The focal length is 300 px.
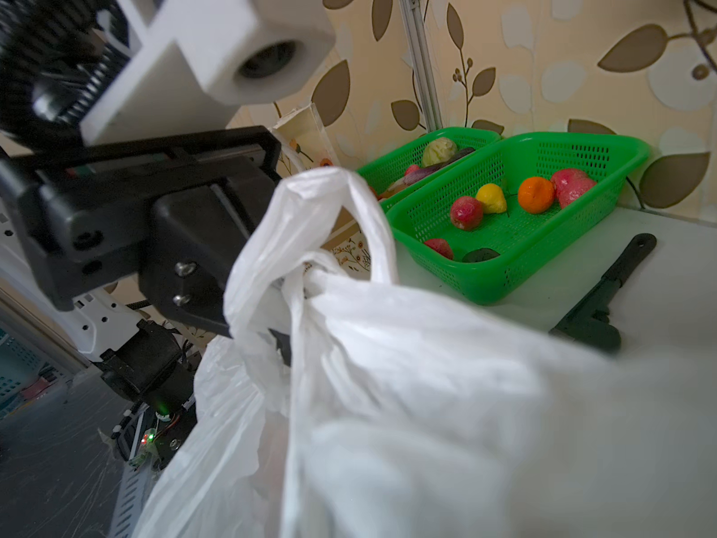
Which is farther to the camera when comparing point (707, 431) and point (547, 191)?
point (547, 191)

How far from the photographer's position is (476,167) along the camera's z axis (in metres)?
0.585

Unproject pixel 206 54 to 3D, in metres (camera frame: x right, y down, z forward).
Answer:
(-0.036, -0.049, 0.074)

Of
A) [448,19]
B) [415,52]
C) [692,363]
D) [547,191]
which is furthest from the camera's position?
[415,52]

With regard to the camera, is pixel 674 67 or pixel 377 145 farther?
pixel 377 145

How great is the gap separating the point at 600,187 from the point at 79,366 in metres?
1.038

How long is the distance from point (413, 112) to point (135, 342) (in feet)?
2.552

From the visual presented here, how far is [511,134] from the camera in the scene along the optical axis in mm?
637

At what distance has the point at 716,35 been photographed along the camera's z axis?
31.6cm

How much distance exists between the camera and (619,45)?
1.307 ft

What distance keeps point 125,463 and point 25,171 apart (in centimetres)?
52.1

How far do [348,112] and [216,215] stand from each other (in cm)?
72.4

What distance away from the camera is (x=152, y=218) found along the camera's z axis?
11.1 centimetres

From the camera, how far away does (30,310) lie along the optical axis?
0.657 m

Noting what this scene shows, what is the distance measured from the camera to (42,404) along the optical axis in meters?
0.675

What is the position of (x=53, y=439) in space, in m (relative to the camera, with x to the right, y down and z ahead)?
(-0.526, 0.275, 0.571)

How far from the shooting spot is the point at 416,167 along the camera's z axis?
0.773 metres

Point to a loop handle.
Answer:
(356, 209)
